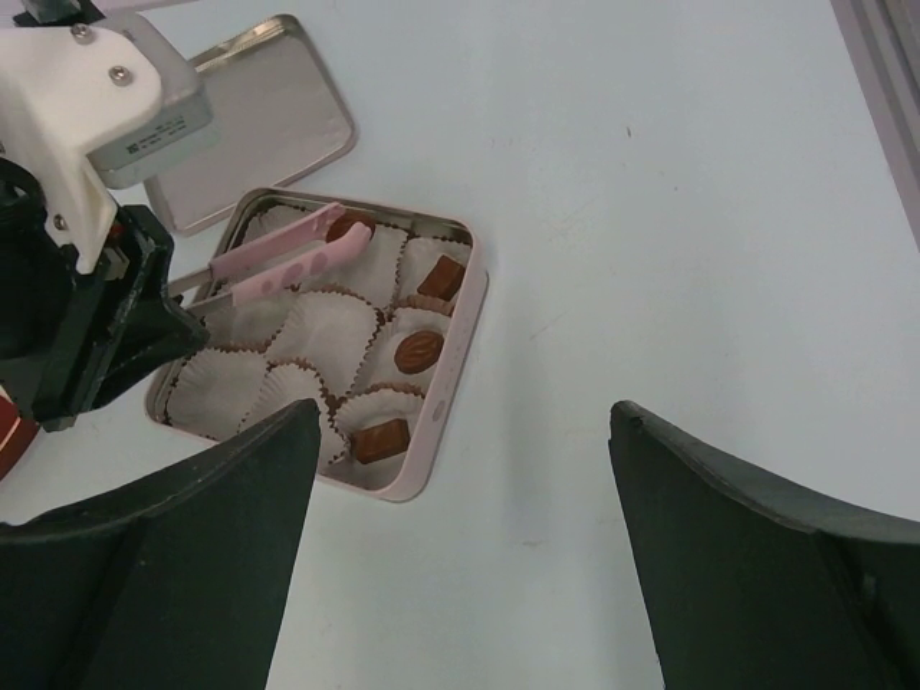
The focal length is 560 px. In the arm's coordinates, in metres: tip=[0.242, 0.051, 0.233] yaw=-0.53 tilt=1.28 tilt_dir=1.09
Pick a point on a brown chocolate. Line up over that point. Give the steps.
Brown chocolate: pixel (381, 442)
Going straight down, the gripper lands at: (527, 507)
Offset right in the picture ≈ -0.088 m
Offset up in the picture ≈ 0.040 m
Picture right, in the arm's axes = (cos(yaw), sin(yaw)) = (cos(-0.53), sin(-0.53)) = (0.863, -0.506)
Picture up, in the arm's axes = (-sin(yaw), cos(yaw)) = (0.506, 0.863)
Move = offset right × picture right + offset up × picture up = -0.088 × (0.863, -0.506) + 0.040 × (0.506, 0.863) = (-0.056, 0.079) m
New position = tip + move = (0.242, 0.051) + (-0.056, 0.079) = (0.186, 0.130) m
Length of the move = √((-0.056)² + 0.079²) = 0.097 m
Lined up to begin with (within 0.02 m)? 0.097 ≥ 0.02, so no
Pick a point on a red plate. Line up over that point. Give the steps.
Red plate: pixel (17, 431)
Going straight down, the gripper lands at: (527, 507)
Offset right in the picture ≈ -0.365 m
Offset up in the picture ≈ 0.056 m
Picture right, in the arm's axes = (cos(yaw), sin(yaw)) = (cos(-0.53), sin(-0.53)) = (0.863, -0.506)
Picture up, in the arm's axes = (-sin(yaw), cos(yaw)) = (0.506, 0.863)
Move = offset right × picture right + offset up × picture up = -0.365 × (0.863, -0.506) + 0.056 × (0.506, 0.863) = (-0.287, 0.233) m
New position = tip + move = (0.242, 0.051) + (-0.287, 0.233) = (-0.045, 0.284) m
Length of the move = √((-0.287)² + 0.233²) = 0.370 m
Lined up to begin with (within 0.02 m)? 0.370 ≥ 0.02, so no
